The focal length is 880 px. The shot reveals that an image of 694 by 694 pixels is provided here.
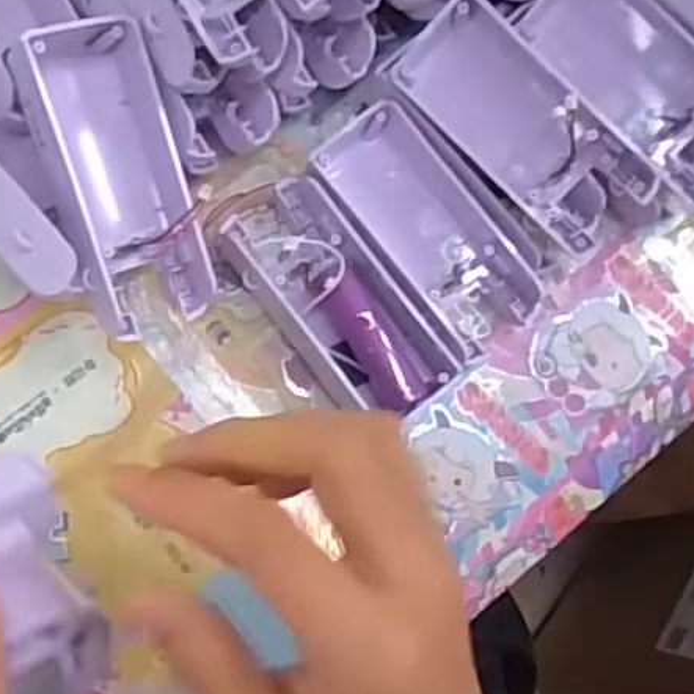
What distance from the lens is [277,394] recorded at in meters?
0.370

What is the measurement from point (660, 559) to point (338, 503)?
2.568 ft

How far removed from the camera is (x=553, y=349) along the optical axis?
1.315 ft

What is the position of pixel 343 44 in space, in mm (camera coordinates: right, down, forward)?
(-3, -122, 379)

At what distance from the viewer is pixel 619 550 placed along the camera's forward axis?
3.166ft

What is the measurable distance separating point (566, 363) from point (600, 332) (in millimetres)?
22

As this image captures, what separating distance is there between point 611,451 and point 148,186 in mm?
233

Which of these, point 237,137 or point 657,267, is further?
point 657,267

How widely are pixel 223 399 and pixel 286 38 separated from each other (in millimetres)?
140

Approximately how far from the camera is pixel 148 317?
367mm

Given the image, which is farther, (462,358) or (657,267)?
(657,267)

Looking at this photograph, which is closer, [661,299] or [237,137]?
[237,137]

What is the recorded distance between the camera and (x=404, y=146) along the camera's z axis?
39.6 cm

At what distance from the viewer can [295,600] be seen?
0.672 feet

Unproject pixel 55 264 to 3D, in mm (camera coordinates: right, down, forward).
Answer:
(-104, -29, 310)

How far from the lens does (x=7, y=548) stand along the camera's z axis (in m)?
0.213

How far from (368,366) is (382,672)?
18.1 centimetres

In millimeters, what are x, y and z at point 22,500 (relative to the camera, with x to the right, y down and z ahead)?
(-84, 40, 217)

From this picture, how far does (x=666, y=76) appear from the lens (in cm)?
40.0

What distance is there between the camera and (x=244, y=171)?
390 millimetres

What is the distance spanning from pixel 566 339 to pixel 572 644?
72.5cm
